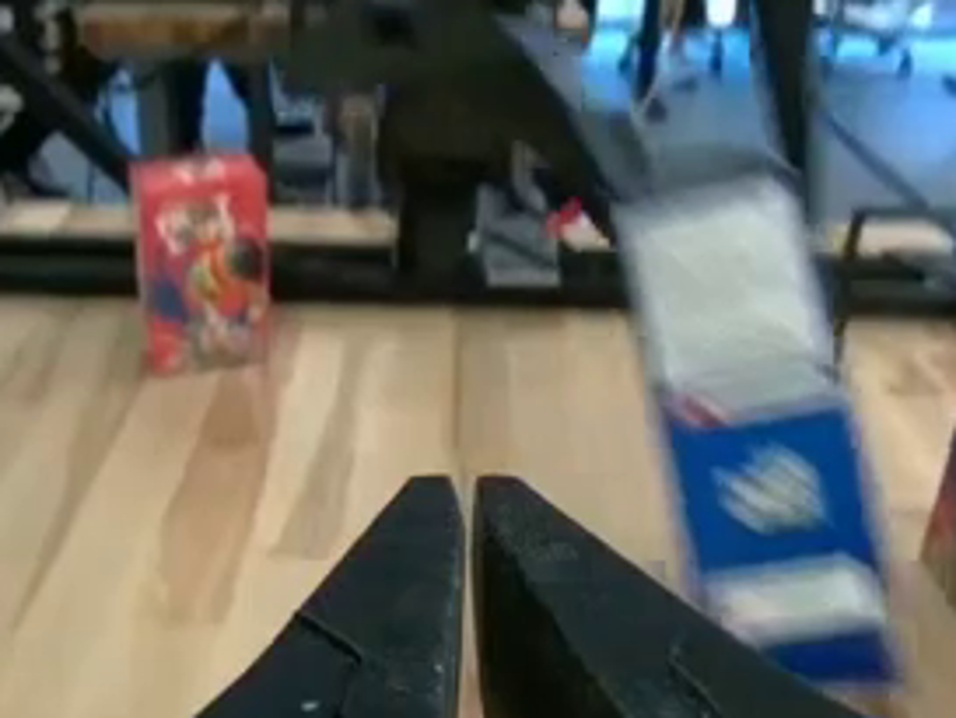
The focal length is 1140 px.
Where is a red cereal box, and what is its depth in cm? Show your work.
Pixel: (201, 194)
Edges: (198, 160), (208, 367)
Size in the image = sqrt((208 - 198)^2 + (367 - 160)^2) = 207 px
Real size: about 12.5 cm
Depth = focal length * real size / size in the image = 1140 * 12.5 / 207 = 68.8 cm
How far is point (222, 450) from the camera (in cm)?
61.6
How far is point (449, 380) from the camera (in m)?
0.699
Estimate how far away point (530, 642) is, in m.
0.080
